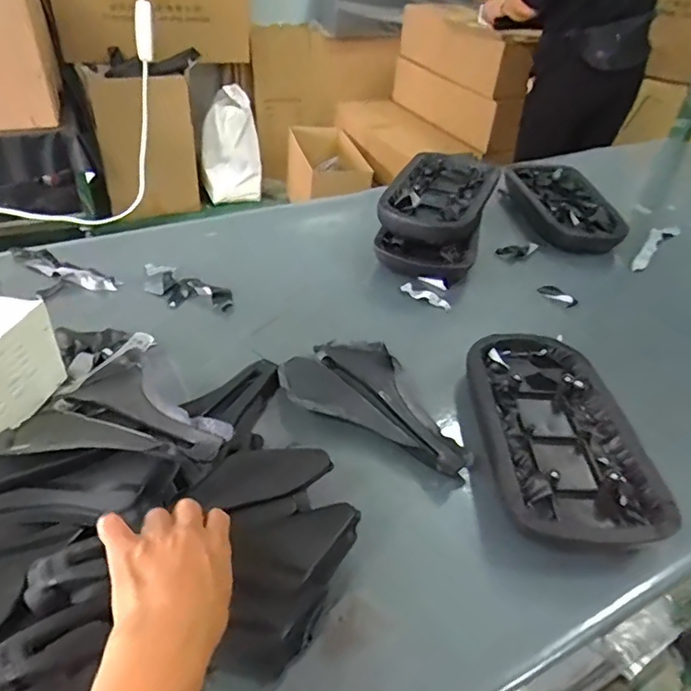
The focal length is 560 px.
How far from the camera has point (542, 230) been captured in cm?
99.2

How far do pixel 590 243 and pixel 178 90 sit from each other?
216.4cm

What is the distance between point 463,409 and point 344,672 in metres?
0.32

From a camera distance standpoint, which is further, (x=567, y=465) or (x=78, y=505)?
(x=567, y=465)

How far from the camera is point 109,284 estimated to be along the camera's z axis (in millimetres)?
772

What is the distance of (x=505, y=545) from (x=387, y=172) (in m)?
2.42

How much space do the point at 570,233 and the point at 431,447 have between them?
547 mm

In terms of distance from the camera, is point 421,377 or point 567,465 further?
point 421,377

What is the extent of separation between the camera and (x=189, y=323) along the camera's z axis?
730mm

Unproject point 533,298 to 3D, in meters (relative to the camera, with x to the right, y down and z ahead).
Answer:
(0.288, -0.072, 0.872)

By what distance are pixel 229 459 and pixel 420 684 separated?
24.6cm

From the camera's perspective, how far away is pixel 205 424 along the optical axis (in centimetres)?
45.9

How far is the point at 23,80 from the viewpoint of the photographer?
2172mm

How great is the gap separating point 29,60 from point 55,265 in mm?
1804

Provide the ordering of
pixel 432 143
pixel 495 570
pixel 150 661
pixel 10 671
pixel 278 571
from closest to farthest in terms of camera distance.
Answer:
pixel 150 661 → pixel 10 671 → pixel 278 571 → pixel 495 570 → pixel 432 143

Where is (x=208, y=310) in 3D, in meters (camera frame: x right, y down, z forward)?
(-0.184, -0.046, 0.745)

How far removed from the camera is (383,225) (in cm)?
84.4

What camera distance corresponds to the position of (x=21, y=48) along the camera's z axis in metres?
2.11

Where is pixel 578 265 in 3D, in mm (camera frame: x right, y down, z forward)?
(387, -132, 952)

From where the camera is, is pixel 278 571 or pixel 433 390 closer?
pixel 278 571

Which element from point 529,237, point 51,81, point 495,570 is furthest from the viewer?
point 51,81

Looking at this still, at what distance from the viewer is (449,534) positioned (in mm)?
530

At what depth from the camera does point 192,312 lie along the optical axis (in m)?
0.74
